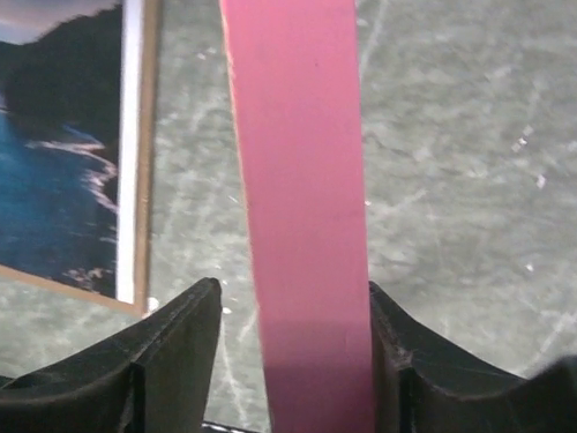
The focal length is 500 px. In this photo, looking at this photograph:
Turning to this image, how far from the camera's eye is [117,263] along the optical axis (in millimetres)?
488

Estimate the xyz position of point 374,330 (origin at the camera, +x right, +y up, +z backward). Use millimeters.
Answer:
(18, -24, -105)

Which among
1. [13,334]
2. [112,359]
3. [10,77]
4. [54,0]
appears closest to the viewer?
[112,359]

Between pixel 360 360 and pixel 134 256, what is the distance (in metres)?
0.405

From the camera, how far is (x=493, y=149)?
36.5 cm

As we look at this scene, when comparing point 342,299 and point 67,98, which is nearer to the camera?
point 342,299

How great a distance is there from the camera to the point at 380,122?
38.3cm

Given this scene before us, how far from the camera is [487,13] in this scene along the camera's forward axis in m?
0.341

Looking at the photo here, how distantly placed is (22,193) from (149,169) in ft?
0.479

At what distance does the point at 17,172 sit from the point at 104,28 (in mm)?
172

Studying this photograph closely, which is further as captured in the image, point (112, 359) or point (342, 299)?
point (342, 299)

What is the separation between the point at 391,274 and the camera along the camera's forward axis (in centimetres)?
41.5

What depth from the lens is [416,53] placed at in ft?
1.187

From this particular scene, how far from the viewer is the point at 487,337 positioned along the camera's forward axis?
1.331 ft

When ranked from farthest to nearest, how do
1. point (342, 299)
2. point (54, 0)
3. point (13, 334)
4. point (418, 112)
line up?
point (13, 334), point (54, 0), point (418, 112), point (342, 299)

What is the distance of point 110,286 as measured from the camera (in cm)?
49.9

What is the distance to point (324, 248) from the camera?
0.347 ft

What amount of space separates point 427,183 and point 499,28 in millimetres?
119

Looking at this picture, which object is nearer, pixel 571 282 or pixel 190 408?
pixel 190 408

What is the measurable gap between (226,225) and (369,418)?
34.6cm

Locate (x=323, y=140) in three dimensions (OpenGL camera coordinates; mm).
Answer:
(7, 15, -102)

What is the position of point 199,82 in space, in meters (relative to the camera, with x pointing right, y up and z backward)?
(-0.073, 0.110, -0.417)
